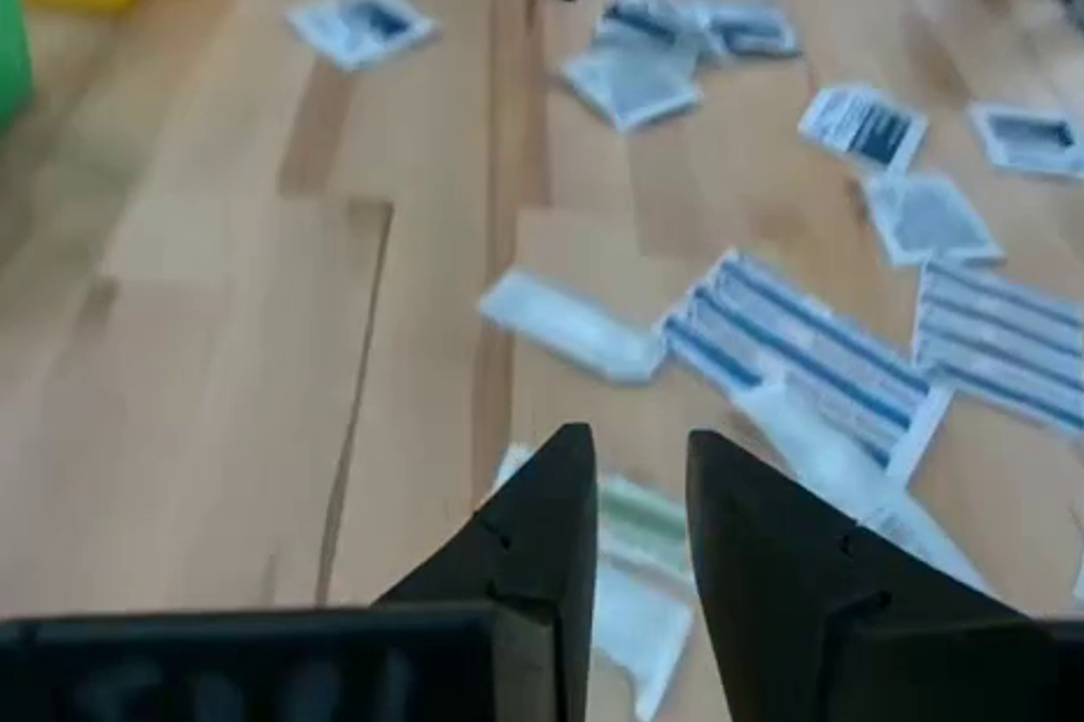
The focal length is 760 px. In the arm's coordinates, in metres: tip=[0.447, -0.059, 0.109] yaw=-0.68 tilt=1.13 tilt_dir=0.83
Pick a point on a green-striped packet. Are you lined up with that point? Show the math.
Green-striped packet: at (630, 536)
Going straight down, the gripper lands at: (574, 689)
Error right in the picture ~ 0.014 m
Error up in the picture ~ 0.038 m
Picture right, in the arm's axes = (cos(yaw), sin(yaw)) = (cos(-0.68), sin(-0.68)) = (0.778, -0.629)
Picture up, in the arm's axes = (-sin(yaw), cos(yaw)) = (0.629, 0.778)
Move = error right * picture right + error up * picture up = 0.014 * (0.778, -0.629) + 0.038 * (0.629, 0.778) = (0.035, 0.021) m
Goal = tip + move = (0.447, -0.059) + (0.035, 0.021) = (0.482, -0.038) m
Distance to move = sqrt(0.035**2 + 0.021**2) = 0.041 m
Lined up (within 0.02 m)? 0.041 >= 0.02, so no
